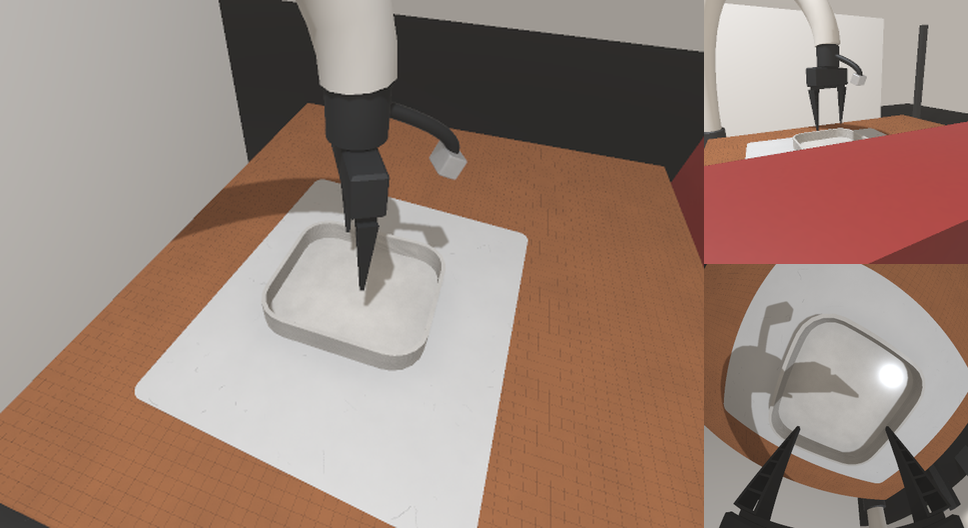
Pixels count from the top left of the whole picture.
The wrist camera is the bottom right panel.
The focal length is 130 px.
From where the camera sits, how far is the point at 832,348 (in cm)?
17.3

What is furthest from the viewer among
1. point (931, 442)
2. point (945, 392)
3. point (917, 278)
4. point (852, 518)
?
point (852, 518)

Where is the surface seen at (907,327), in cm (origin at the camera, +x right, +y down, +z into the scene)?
(10.7, -10.5, 15.5)

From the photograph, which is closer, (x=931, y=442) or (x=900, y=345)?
(x=900, y=345)

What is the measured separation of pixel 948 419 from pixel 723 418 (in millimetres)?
553

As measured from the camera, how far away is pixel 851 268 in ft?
0.408

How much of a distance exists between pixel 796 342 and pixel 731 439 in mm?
332

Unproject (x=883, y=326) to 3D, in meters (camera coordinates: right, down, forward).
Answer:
(0.067, -0.101, 0.158)

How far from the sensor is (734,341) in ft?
0.567

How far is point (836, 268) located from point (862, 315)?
0.092 metres

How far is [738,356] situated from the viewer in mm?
183

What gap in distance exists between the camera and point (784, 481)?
0.461 meters

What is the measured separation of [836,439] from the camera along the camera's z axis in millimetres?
232

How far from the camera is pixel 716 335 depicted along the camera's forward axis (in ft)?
0.544

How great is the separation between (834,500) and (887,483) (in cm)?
33.4

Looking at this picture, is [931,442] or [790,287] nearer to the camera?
[790,287]

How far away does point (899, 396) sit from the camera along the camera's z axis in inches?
7.67
